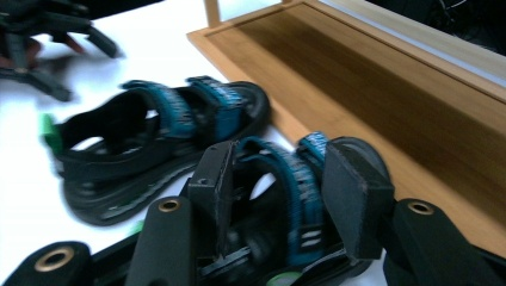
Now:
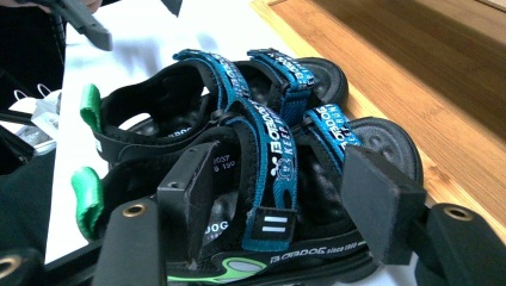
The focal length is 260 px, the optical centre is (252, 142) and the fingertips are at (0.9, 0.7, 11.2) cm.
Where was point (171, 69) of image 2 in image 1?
[119, 98]
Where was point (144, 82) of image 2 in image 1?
[97, 109]
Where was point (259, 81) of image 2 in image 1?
[198, 103]
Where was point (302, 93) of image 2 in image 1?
[233, 111]
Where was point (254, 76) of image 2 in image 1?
[194, 99]
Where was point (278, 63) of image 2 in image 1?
[211, 88]
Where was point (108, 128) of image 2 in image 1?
[67, 150]
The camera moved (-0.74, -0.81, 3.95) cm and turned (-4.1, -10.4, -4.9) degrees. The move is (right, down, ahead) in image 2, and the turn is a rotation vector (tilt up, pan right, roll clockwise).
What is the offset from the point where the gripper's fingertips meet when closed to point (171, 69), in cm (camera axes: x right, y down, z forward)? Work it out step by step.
In image 1: (119, 98)
Lens distortion: small
With the camera's turn undone = (119, 98) rotated by (4.1, 10.4, 4.9) degrees = (177, 74)
Shift in x = 177 - 171 = 6 px, too small to triangulate
Estimated depth ≈ 17.1 cm
Right of the camera = (x - centre x) * depth / focal length = (171 - 252) * 17.1 / 260 = -5.3 cm
Down from the camera = (y - centre y) * depth / focal length = (69 - 142) * 17.1 / 260 = -4.8 cm
From the fingertips = (right, down, depth) - fingertips = (-5.3, -4.8, 17.1) - (0.9, 0.7, 11.2) = (-6.2, -5.5, 5.9) cm
Would closing now pinch that exact spot? no
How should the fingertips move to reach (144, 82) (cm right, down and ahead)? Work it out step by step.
In image 1: (97, 109)
Lens distortion: small, but the parallax is too slight for a reliable depth
Estimated depth ≈ 17.4 cm
Right of the camera = (x - centre x) * depth / focal length = (144 - 252) * 17.4 / 260 = -7.2 cm
Down from the camera = (y - centre y) * depth / focal length = (82 - 142) * 17.4 / 260 = -4.0 cm
From the fingertips = (right, down, depth) - fingertips = (-7.2, -4.0, 17.4) - (0.9, 0.7, 11.2) = (-8.1, -4.7, 6.2) cm
Would closing now pinch that exact spot? no
